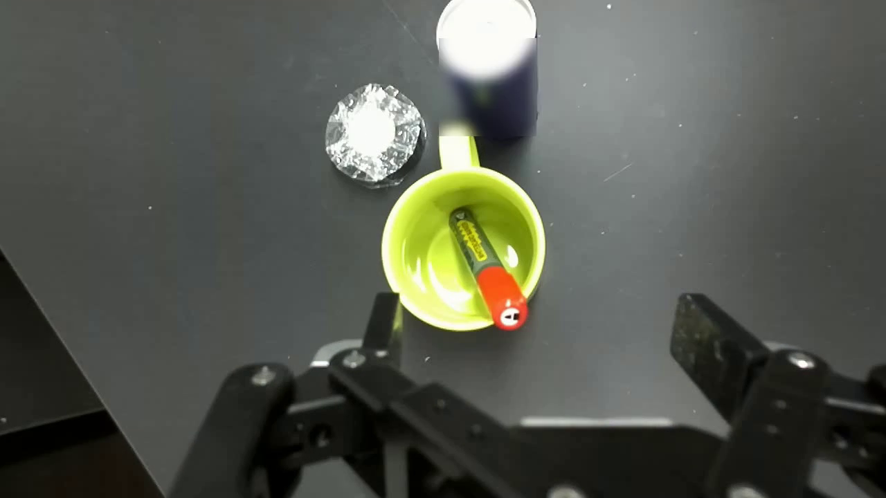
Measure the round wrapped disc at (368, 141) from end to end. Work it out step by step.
Actual size ≈ 7.1 cm
Opposite edges: (347, 175), (400, 92)
Size in pixels = √((400 − 347)² + (175 − 92)²) = 98 px
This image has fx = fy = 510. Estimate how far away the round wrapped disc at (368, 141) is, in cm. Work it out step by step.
Distance from the camera = focal length × actual size ÷ size in pixels = 510 × 7.1 ÷ 98 = 36.9 cm
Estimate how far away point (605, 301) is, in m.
0.342
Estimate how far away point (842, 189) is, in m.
0.322
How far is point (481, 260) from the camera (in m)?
0.292
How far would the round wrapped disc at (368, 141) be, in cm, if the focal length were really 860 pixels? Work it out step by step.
Distance from the camera = focal length × actual size ÷ size in pixels = 860 × 7.1 ÷ 98 = 62.3 cm
